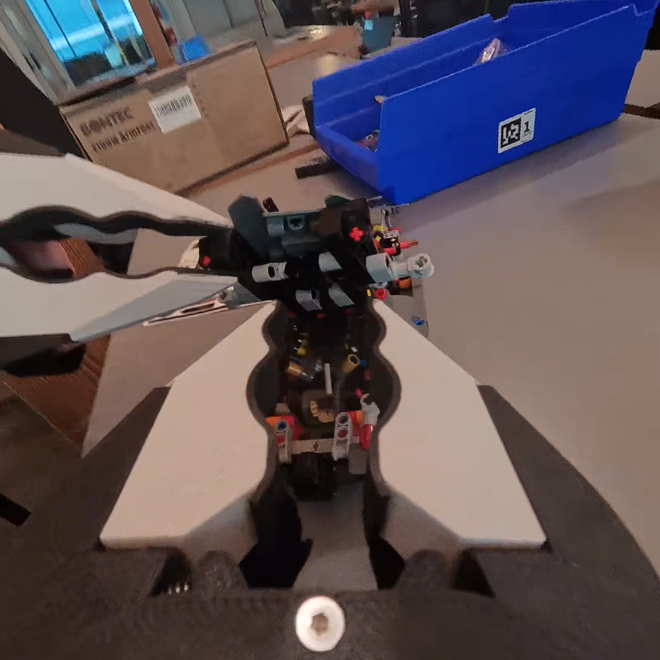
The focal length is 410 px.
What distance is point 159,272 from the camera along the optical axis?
15.3 cm

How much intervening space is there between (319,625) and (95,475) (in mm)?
46

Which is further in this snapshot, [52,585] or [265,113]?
[265,113]

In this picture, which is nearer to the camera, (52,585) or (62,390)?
(52,585)

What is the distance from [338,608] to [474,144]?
0.44m

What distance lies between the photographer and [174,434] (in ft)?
0.26

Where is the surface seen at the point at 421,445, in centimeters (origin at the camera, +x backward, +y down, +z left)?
(-7.8, 2.2, -1.8)

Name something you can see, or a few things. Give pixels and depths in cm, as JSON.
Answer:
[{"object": "cardboard box", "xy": [176, 120], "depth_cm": 58.2}, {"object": "blue bin", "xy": [471, 110], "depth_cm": 38.2}]

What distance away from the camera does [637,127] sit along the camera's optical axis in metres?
0.42

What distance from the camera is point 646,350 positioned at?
0.730 ft

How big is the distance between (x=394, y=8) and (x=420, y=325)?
500.2cm

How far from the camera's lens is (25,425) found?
5.029 feet

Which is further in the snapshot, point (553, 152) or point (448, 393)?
point (553, 152)

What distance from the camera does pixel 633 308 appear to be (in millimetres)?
246

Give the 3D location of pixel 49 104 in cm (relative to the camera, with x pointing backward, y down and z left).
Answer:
(-108.6, -59.0, 73.7)

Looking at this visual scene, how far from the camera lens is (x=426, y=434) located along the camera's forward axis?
8.1 centimetres

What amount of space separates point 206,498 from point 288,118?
779mm

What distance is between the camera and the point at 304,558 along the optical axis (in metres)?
0.18
